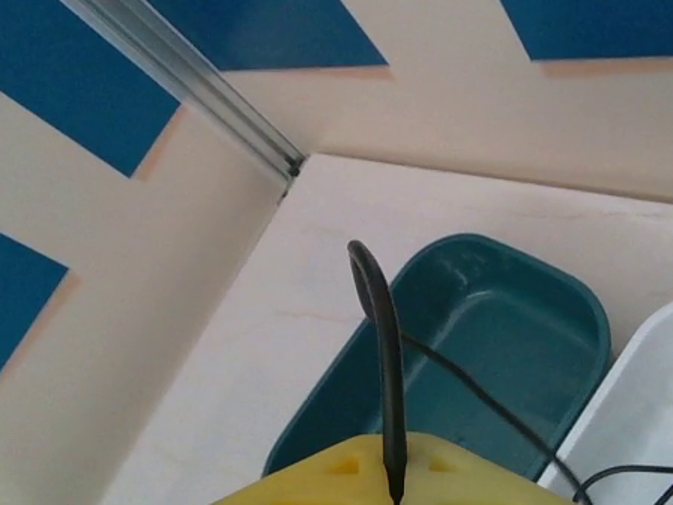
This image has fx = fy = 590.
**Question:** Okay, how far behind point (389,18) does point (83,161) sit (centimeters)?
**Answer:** 20.3

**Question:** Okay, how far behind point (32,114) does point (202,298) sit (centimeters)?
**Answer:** 14.8

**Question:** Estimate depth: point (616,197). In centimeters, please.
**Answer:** 42.1

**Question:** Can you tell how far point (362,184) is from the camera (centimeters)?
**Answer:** 60.3

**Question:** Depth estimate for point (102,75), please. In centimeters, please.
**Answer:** 59.6

